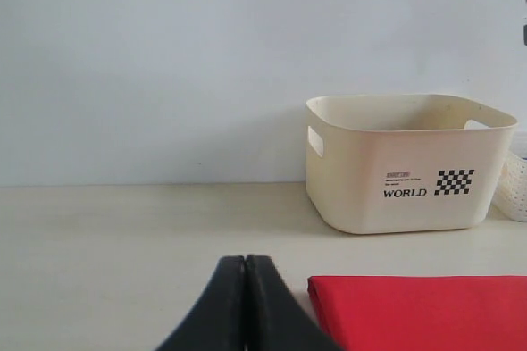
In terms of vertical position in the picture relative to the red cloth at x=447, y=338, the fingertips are further up.
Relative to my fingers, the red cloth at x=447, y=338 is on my right.
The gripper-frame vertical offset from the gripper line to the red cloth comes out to 20 centimetres down.
